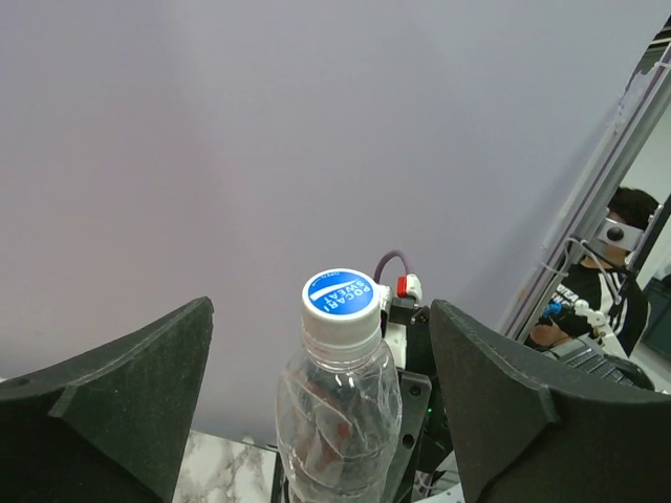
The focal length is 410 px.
viewer distance to the surface at <39, 193> = 25.0 in
camera range to the surface at <244, 87> = 23.1 in
the surface at <133, 75> distance from viewpoint = 22.7 in
depth at the surface at <31, 429> = 2.4 in
